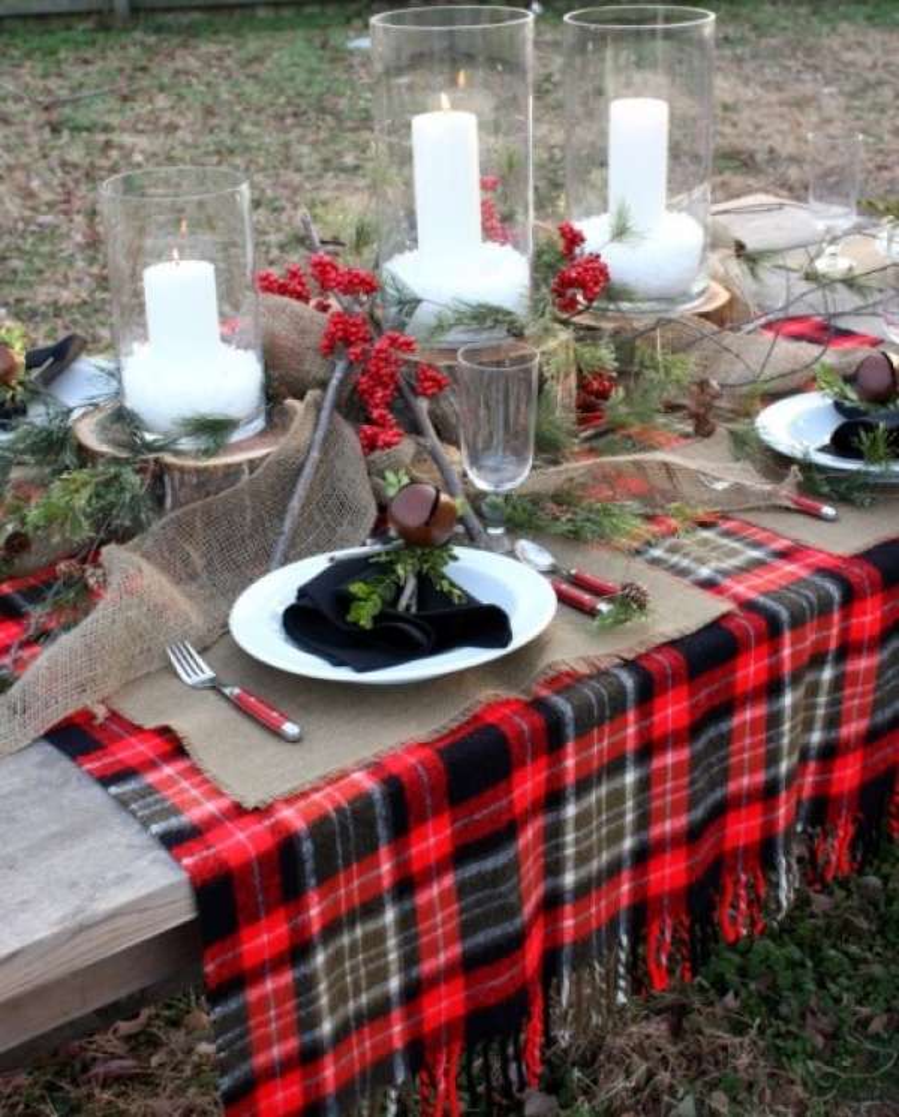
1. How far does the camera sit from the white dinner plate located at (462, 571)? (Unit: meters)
1.99 metres.
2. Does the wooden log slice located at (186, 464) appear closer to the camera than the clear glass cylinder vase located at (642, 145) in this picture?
Yes.
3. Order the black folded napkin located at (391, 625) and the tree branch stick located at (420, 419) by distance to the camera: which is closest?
The black folded napkin.
